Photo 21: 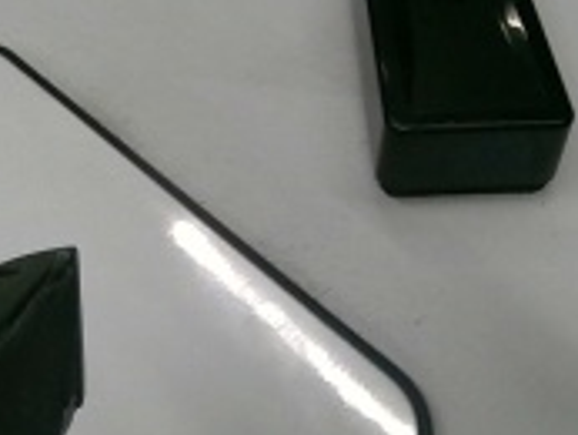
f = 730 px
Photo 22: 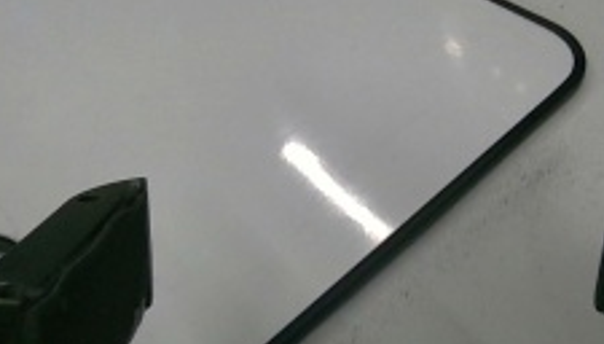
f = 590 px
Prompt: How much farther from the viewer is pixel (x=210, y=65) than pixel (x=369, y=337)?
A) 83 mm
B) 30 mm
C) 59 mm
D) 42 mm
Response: C)

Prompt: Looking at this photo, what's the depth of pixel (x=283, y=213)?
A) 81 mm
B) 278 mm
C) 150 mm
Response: C)

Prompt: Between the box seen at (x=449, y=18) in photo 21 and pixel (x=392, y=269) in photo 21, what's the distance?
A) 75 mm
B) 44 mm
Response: A)

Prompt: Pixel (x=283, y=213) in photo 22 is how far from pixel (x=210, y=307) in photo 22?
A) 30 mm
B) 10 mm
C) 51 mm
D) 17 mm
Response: A)

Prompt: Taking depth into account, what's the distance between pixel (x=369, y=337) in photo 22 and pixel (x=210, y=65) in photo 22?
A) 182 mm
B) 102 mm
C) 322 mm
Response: B)

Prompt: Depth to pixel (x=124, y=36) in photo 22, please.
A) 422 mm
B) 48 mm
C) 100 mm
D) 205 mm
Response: D)

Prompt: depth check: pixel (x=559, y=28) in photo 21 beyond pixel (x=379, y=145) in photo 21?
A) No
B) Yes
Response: B)

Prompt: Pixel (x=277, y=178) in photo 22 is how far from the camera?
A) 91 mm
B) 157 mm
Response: B)

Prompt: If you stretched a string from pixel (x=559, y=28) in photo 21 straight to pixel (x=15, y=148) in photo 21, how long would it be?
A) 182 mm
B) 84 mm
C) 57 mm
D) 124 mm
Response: A)

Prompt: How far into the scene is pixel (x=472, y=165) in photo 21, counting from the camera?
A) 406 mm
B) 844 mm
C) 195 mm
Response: C)

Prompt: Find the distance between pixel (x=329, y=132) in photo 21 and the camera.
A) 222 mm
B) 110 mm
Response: A)

